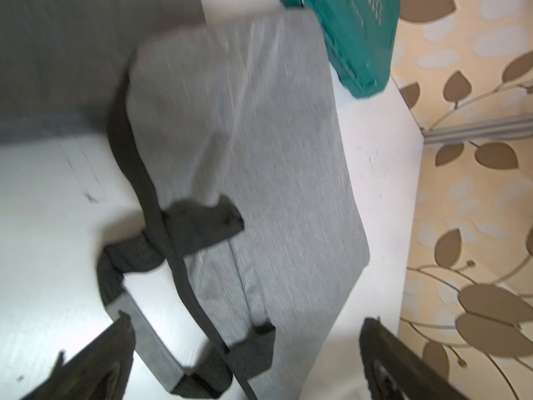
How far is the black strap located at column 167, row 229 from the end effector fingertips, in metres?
0.116
